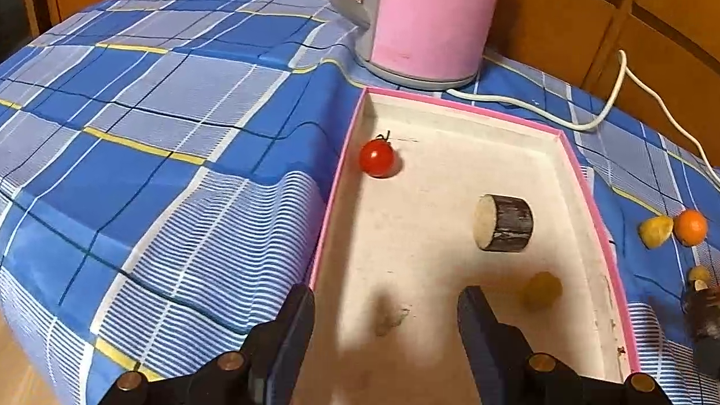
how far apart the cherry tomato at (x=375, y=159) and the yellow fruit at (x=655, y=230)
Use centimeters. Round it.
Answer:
Around 26 cm.
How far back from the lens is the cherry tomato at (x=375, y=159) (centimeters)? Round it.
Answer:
Its depth is about 24 cm.
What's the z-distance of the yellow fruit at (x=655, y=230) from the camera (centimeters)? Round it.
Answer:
Roughly 25 cm.
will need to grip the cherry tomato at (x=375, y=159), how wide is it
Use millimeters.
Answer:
26 mm or so.
